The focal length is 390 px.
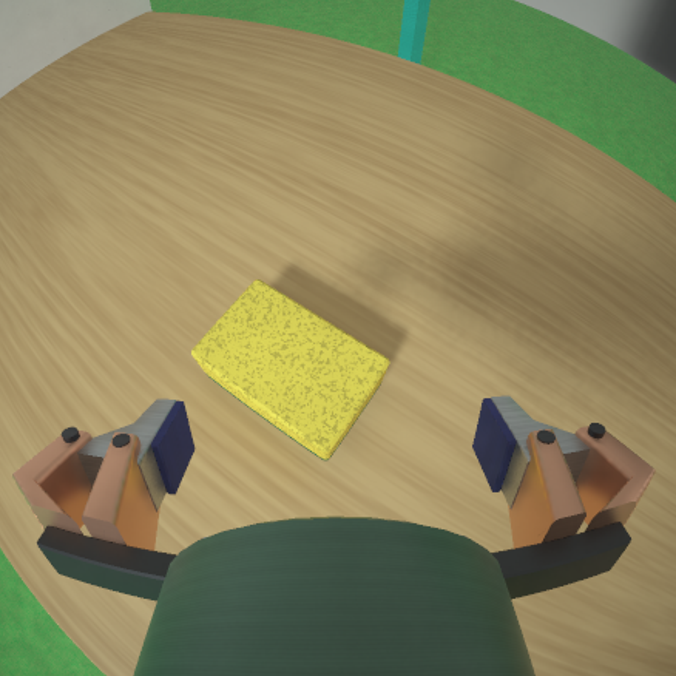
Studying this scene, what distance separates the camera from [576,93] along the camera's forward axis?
5.524 ft

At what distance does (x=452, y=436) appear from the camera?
0.822 feet

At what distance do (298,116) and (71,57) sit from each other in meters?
0.618

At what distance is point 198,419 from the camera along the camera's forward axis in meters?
0.249

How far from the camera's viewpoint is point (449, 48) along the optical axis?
5.858 ft

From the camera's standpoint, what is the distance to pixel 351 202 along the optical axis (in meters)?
0.336

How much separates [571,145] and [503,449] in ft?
1.641

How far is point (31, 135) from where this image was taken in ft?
1.317

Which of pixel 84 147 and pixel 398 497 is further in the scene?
pixel 84 147

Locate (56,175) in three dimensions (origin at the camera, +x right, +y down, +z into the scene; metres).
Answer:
(-0.339, -0.190, 0.356)

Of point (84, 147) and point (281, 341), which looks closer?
point (281, 341)

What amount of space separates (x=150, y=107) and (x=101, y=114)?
8.2cm

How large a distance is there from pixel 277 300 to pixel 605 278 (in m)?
0.305

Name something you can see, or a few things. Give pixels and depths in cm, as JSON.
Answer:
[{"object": "sponge", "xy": [290, 368], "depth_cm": 22.5}]

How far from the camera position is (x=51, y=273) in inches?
11.63

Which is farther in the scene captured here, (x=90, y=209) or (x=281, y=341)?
(x=90, y=209)

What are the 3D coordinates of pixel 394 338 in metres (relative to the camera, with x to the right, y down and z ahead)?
(0.040, 0.001, 0.280)

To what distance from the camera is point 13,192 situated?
1.138 feet
